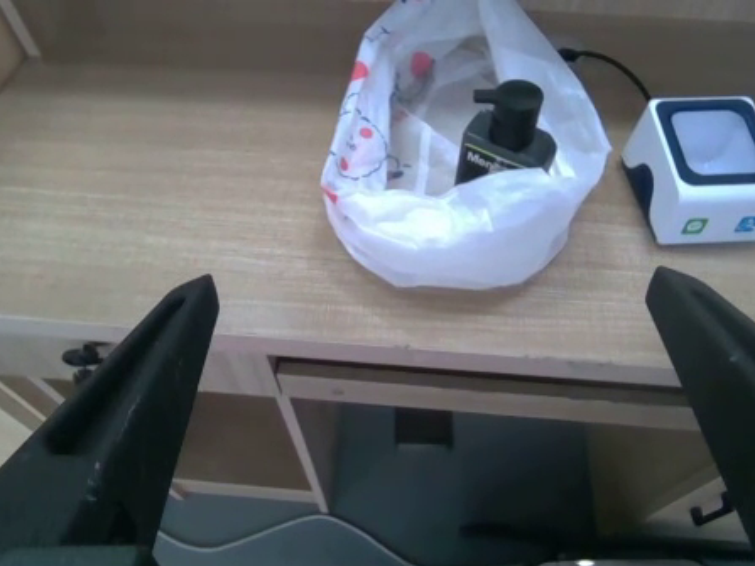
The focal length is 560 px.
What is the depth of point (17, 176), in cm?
49.5
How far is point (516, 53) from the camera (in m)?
0.507
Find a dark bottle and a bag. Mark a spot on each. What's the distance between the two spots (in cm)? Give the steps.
Dark bottle: pixel (504, 142), depth ≈ 38.2 cm
Bag: pixel (473, 235), depth ≈ 37.9 cm
Gap across the image ≈ 6.8 cm
Depth gap = 38.2 - 37.9 = 0.3 cm
Straight-line distance = √(gap across the image² + depth gap²) = √(6.8² + 0.3²) = 6.8 cm
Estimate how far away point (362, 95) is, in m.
0.469
